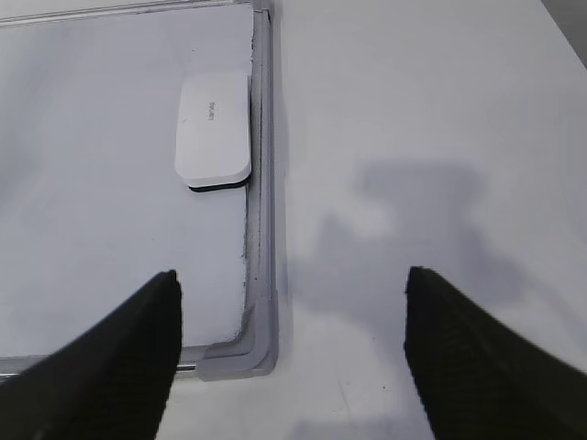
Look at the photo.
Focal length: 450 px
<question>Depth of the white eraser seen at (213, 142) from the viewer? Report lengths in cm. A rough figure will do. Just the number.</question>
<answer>37</answer>
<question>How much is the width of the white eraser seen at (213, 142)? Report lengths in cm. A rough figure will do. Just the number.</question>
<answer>6</answer>
